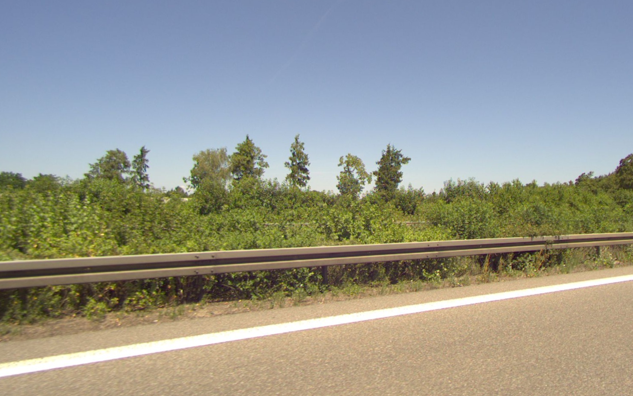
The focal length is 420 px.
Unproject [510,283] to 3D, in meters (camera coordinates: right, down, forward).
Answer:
(3.35, 1.43, 7.03)

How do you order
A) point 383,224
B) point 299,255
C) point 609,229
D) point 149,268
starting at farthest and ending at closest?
point 609,229 → point 383,224 → point 299,255 → point 149,268

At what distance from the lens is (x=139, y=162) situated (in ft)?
239

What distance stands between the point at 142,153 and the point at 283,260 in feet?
241

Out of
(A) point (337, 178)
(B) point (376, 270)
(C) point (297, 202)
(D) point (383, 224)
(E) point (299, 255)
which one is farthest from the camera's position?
(A) point (337, 178)

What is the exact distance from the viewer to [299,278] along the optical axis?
22.0ft

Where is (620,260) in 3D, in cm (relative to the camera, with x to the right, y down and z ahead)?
(744, 148, 974)

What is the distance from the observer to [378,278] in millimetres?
7354

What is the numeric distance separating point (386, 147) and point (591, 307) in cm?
5471

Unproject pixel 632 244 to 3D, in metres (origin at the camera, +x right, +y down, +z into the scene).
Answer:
(8.43, 1.20, 10.60)

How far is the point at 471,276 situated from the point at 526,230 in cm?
209

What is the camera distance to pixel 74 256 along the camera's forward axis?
512 centimetres

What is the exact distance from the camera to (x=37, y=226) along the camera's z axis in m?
6.27

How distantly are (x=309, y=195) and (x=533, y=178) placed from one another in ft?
92.4

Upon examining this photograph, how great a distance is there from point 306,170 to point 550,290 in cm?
5716

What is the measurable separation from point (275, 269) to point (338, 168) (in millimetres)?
57725

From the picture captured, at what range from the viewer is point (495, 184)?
4597cm

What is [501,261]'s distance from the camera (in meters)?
8.50

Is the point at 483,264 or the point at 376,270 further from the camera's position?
the point at 483,264

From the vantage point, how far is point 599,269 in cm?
849

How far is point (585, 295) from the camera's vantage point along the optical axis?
6275 millimetres

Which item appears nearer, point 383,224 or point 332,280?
point 332,280
